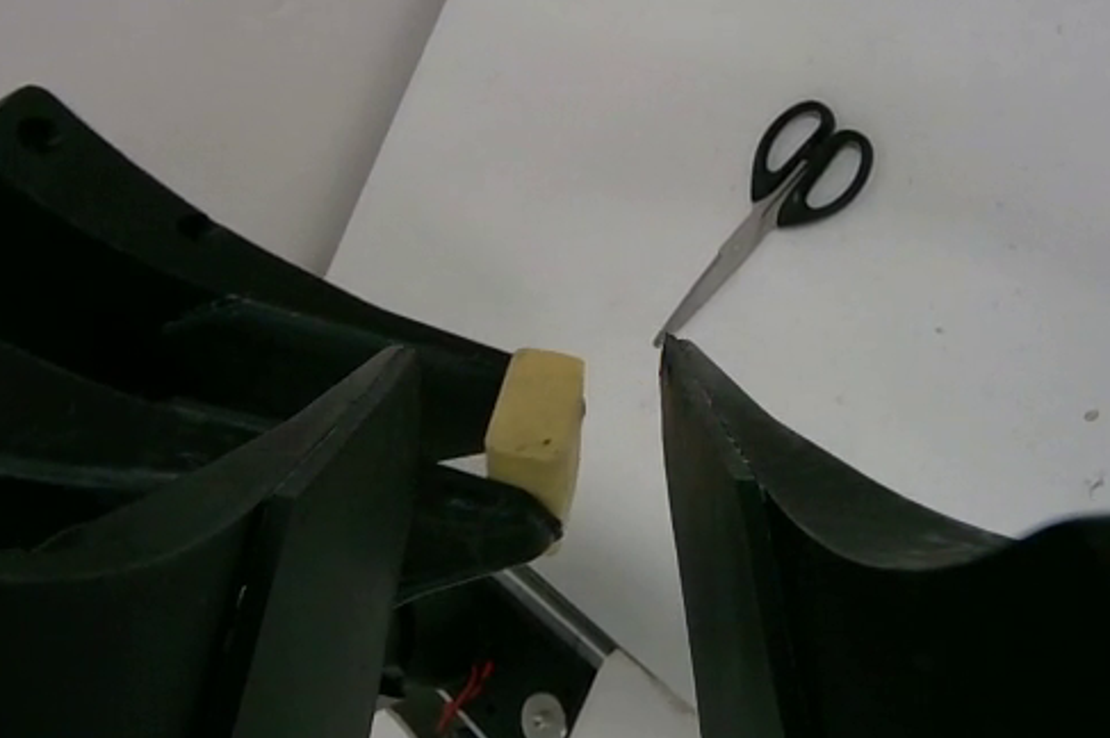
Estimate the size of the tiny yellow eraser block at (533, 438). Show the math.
Physical size ≈ 2.3 cm
Edge pixels: (528, 491), (543, 350)
Apparent size = √((543 - 528)² + (491 - 350)²) = 142 px
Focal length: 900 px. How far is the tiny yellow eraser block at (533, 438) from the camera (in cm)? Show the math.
Depth = focal length × physical size / apparent size = 900 × 2.3 / 142 = 14.6 cm
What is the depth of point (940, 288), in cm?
40.9
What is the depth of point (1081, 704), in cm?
3.3
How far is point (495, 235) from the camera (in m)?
0.604
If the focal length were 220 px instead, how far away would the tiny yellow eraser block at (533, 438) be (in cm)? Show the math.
Depth = focal length × physical size / apparent size = 220 × 2.3 / 142 = 3.6 cm
